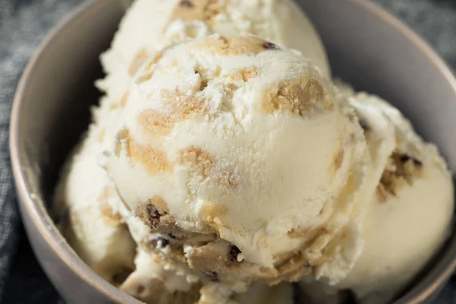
1. How wide does the hand have to open to take the frozen dessert seen at column 240, row 163 in inches? Answer in a sentence.
The real width of the frozen dessert seen at column 240, row 163 is roughly 2.4 inches.
2. How far away from the viewer does the frozen dessert seen at column 240, row 163 sit in inches? Answer in a sentence.
Along the camera's viewing axis, the frozen dessert seen at column 240, row 163 is 6.7 inches out.
